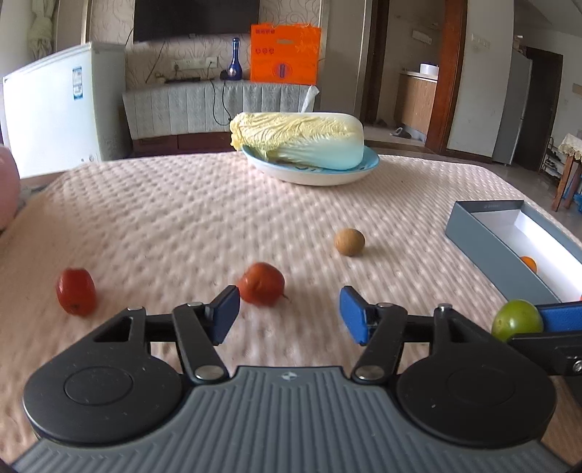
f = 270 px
Someone faces the lens and wants the brown round fruit at (350, 242). Starting from the red fruit at (75, 288), which way should they reach, their left or right? Return JSON.
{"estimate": "left"}
Which wording, closer to or farther from, turns 'the brown round fruit at (350, 242) is ___ the lens than the red fruit at (75, 288)' into a correct statement? Return JSON.
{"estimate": "farther from"}
Compared with the red fruit at (75, 288), which side edge of the frame is the brown round fruit at (350, 242) farther from, left or right? Return JSON.
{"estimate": "left"}
In a depth image where larger numbers mean farther from the camera, which would have the smaller value, the brown round fruit at (350, 242) or the red fruit at (75, 288)? Return JSON.
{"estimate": "the red fruit"}
